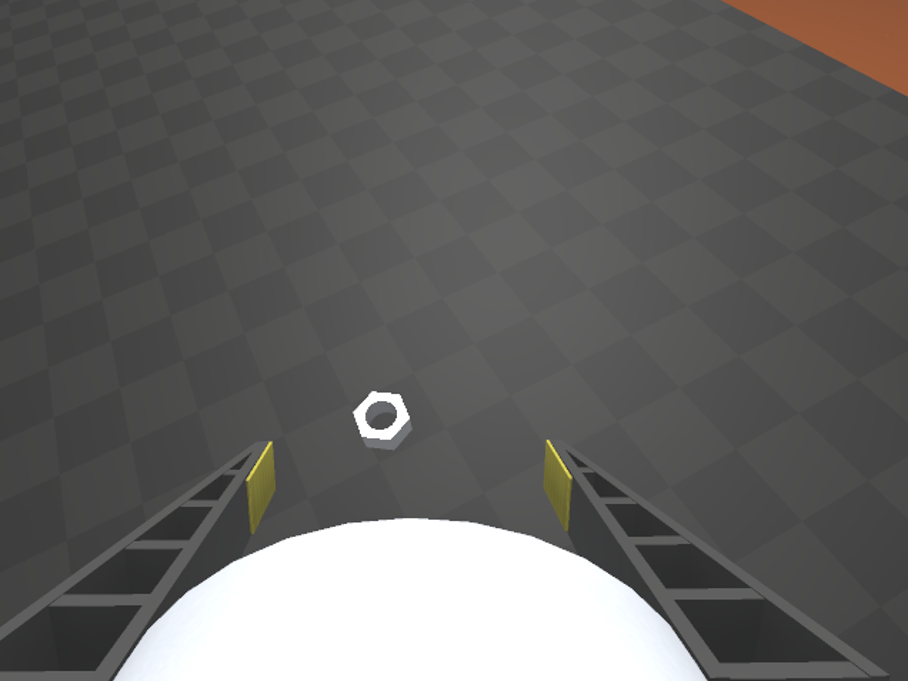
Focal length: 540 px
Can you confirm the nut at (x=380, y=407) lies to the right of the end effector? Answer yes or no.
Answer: No
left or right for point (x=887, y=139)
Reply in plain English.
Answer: The side of the gripper that point (x=887, y=139) is on is the right.
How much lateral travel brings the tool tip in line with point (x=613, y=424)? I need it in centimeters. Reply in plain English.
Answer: The lateral offset of point (x=613, y=424) from the gripper fingertips is 7.8 centimeters right.
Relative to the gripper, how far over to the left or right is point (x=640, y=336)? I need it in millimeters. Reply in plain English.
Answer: Lining my fingers up with point (x=640, y=336) takes a sideways move of 97 millimeters right.
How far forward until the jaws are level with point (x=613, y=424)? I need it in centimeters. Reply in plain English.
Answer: The forward offset of point (x=613, y=424) from the gripper's fingertips along the tool axis is 5.5 centimeters.
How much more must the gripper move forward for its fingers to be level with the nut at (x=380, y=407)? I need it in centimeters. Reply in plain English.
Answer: The remaining forward travel before the fingers are even with the nut at (x=380, y=407) is 6.7 centimeters.
